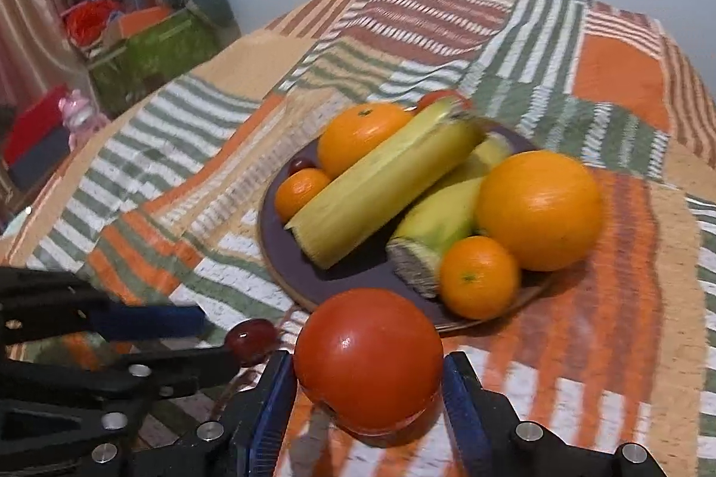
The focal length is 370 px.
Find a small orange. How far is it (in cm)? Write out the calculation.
Position in the image: (477, 271)
Opposite edges: (472, 318), (486, 237)
Size in pixels = sqrt((486 - 472)**2 + (318 - 237)**2) = 82 px
True size ~ 3.4 cm
Depth = focal length * true size / size in pixels = 370 * 3.4 / 82 = 15.3 cm
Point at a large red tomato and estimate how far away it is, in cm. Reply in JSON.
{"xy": [368, 357], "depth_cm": 10.5}
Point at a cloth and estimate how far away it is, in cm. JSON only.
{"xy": [676, 343], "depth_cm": 13.5}
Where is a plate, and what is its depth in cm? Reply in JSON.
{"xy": [309, 284], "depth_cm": 19.2}
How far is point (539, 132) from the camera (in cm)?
27.6
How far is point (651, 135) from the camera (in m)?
0.26
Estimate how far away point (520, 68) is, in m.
0.32
